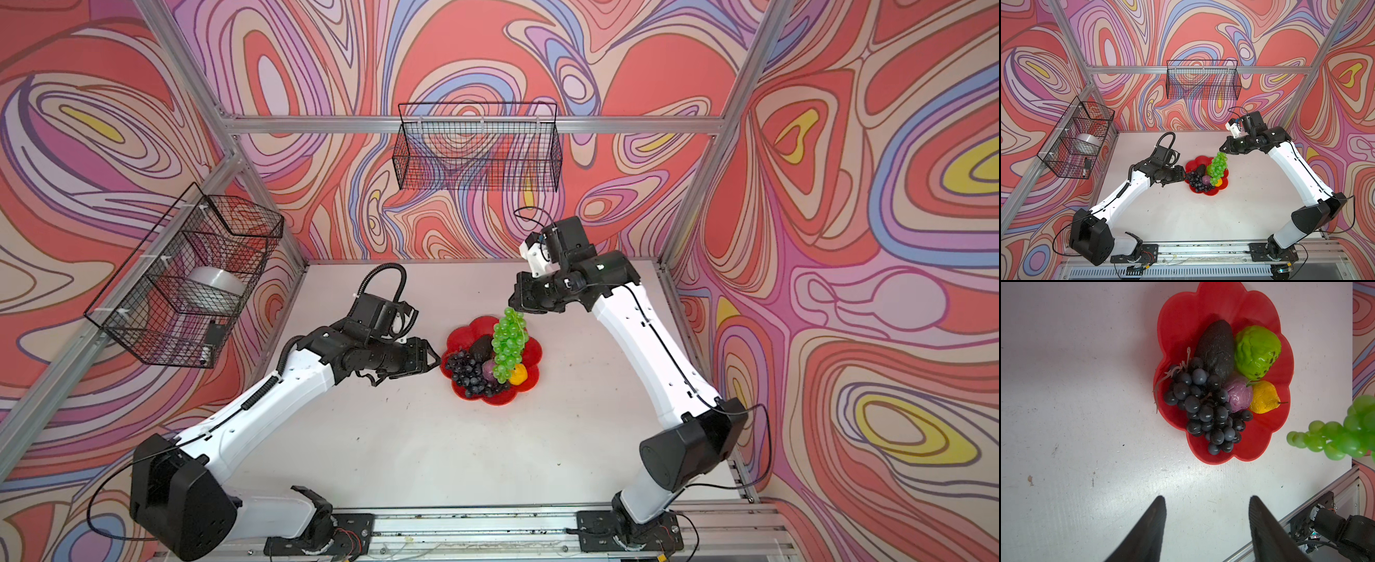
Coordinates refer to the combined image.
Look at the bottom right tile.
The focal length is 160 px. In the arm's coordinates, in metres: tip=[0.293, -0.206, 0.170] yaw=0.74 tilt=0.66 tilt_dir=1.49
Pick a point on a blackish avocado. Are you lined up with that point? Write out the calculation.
Blackish avocado: pixel (1216, 349)
Where the gripper would land if it went straight down: (1149, 448)
Error right in the image: about 0.074 m
Error up in the image: about 0.126 m
Image right, in the arm's axes = (cos(yaw), sin(yaw)) = (cos(0.74), sin(0.74)) = (0.738, 0.674)
Image up, in the arm's axes = (-sin(yaw), cos(yaw)) = (-0.674, 0.738)
Move = error right * image right + error up * image up = 0.074 * (0.738, 0.674) + 0.126 * (-0.674, 0.738) = (-0.030, 0.143) m
New position = tip + move = (0.293, -0.206) + (-0.030, 0.143) = (0.263, -0.063) m
Length of the move = sqrt((-0.030)^2 + 0.143^2) = 0.146 m
Lined up (within 0.02 m)? 0.146 >= 0.02, so no
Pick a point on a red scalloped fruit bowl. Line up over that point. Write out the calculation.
Red scalloped fruit bowl: pixel (1215, 303)
Where the gripper would land if it went straight down: (1149, 448)
Error right in the image: about 0.087 m
Error up in the image: about 0.196 m
Image right, in the arm's axes = (cos(yaw), sin(yaw)) = (cos(0.74), sin(0.74)) = (0.738, 0.674)
Image up, in the arm's axes = (-sin(yaw), cos(yaw)) = (-0.674, 0.738)
Move = error right * image right + error up * image up = 0.087 * (0.738, 0.674) + 0.196 * (-0.674, 0.738) = (-0.068, 0.203) m
New position = tip + move = (0.293, -0.206) + (-0.068, 0.203) = (0.225, -0.003) m
Length of the move = sqrt((-0.068)^2 + 0.203^2) = 0.214 m
Lined up already (within 0.02 m)? 0.214 >= 0.02, so no
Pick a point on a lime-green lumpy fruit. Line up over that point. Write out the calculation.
Lime-green lumpy fruit: pixel (1257, 351)
Where the gripper would land if it went straight down: (1149, 448)
Error right in the image: about 0.136 m
Error up in the image: about 0.130 m
Image right, in the arm's axes = (cos(yaw), sin(yaw)) = (cos(0.74), sin(0.74)) = (0.738, 0.674)
Image up, in the arm's axes = (-sin(yaw), cos(yaw)) = (-0.674, 0.738)
Move = error right * image right + error up * image up = 0.136 * (0.738, 0.674) + 0.130 * (-0.674, 0.738) = (0.013, 0.188) m
New position = tip + move = (0.293, -0.206) + (0.013, 0.188) = (0.306, -0.018) m
Length of the move = sqrt(0.013^2 + 0.188^2) = 0.188 m
Lined up already (within 0.02 m)? 0.188 >= 0.02, so no
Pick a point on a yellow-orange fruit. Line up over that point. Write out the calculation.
Yellow-orange fruit: pixel (1264, 397)
Where the gripper would land if it went straight down: (1149, 448)
Error right in the image: about 0.168 m
Error up in the image: about 0.070 m
Image right, in the arm's axes = (cos(yaw), sin(yaw)) = (cos(0.74), sin(0.74)) = (0.738, 0.674)
Image up, in the arm's axes = (-sin(yaw), cos(yaw)) = (-0.674, 0.738)
Move = error right * image right + error up * image up = 0.168 * (0.738, 0.674) + 0.070 * (-0.674, 0.738) = (0.077, 0.165) m
New position = tip + move = (0.293, -0.206) + (0.077, 0.165) = (0.370, -0.041) m
Length of the move = sqrt(0.077^2 + 0.165^2) = 0.182 m
Lined up already (within 0.02 m)? 0.182 >= 0.02, so no
